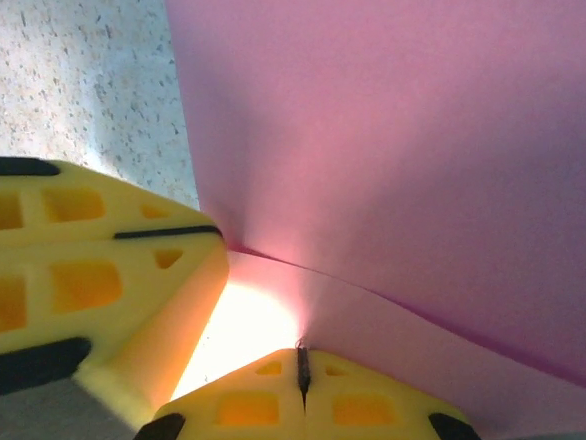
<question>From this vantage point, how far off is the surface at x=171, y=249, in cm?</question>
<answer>I'd estimate 7.6 centimetres.</answer>
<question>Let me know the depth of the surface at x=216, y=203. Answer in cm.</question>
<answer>Depth: 10.0 centimetres.</answer>
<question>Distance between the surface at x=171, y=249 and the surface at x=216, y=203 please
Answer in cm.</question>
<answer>Somewhere around 2.6 centimetres.</answer>
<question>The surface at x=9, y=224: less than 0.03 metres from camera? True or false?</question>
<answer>false</answer>
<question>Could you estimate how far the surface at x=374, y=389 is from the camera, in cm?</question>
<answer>The depth is 7.0 centimetres.</answer>
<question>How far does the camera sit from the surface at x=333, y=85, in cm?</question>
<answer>Estimated at 6.7 centimetres.</answer>
